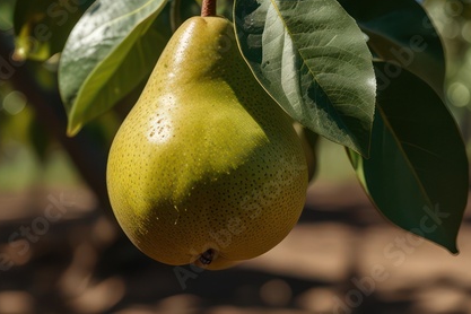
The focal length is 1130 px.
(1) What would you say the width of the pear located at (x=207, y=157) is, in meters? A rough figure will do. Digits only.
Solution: 0.07
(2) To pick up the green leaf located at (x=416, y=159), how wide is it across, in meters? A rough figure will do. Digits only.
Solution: 0.04
